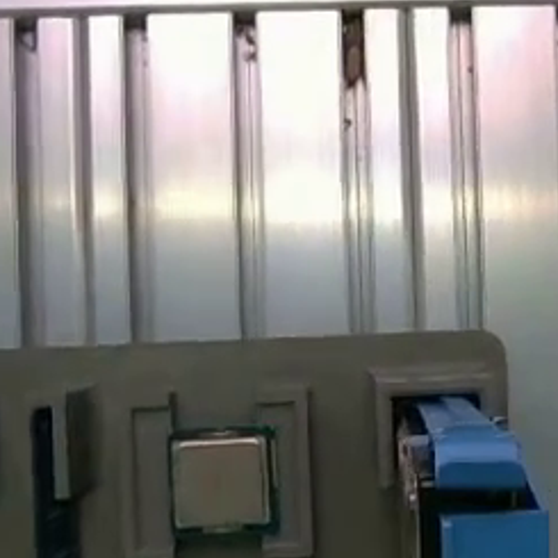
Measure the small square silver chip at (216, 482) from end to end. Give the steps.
True span ≈ 3.3 cm
Opposite edges: (171, 482), (269, 482)
Apparent span = 269 - 171 = 98 px
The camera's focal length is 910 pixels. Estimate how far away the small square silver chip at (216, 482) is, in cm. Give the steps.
Depth = focal length × true span / apparent span = 910 × 3.3 / 98 = 30.6 cm
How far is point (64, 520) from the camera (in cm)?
30.8
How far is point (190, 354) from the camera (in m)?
0.320
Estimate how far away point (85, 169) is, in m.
0.330
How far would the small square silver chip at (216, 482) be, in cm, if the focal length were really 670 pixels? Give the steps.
Depth = focal length × true span / apparent span = 670 × 3.3 / 98 = 22.6 cm
